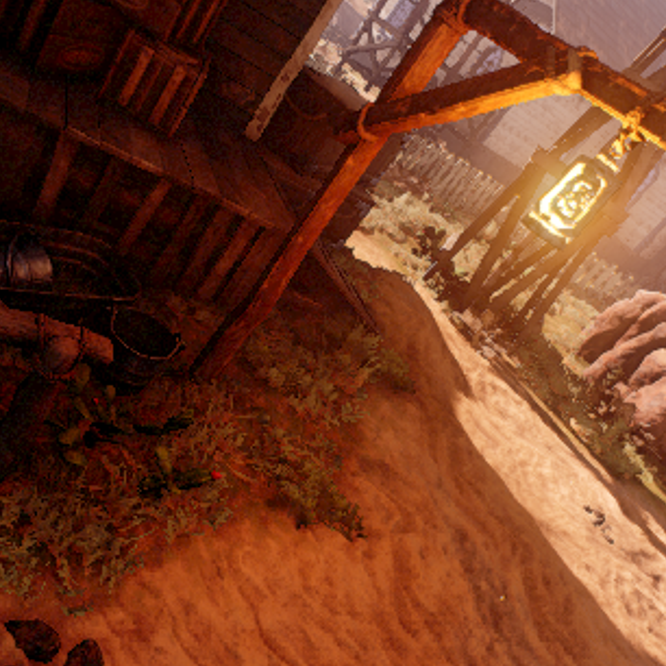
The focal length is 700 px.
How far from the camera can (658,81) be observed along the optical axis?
363 inches

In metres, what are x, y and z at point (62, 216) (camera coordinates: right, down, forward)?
(-2.04, -0.87, 4.98)

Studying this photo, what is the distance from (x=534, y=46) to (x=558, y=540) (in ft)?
15.4

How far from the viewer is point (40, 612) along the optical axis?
9.70 feet

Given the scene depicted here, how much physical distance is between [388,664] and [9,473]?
92.9 inches

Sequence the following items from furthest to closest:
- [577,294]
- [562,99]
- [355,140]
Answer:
[562,99] → [577,294] → [355,140]

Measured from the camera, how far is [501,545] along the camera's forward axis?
5955mm

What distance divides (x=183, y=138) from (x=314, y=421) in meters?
2.60

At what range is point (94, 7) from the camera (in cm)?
497

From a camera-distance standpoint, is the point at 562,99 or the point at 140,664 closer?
the point at 140,664

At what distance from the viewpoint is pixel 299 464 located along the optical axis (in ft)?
16.3

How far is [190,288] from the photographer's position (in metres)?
5.67

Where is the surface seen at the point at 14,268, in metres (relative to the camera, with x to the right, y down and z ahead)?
(-1.96, -0.39, 4.05)

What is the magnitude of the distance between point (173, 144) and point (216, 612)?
356 centimetres

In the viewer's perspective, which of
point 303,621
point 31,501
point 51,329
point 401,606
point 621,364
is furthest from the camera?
point 621,364

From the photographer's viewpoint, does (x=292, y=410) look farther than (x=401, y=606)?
Yes

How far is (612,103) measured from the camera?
3.12 meters

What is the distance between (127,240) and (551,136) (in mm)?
24377

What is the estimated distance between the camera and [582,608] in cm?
596

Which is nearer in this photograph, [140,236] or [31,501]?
[31,501]

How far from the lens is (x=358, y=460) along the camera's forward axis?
221 inches

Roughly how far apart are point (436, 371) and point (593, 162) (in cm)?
467

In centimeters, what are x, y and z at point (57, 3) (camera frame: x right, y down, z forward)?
(-197, -234, 470)
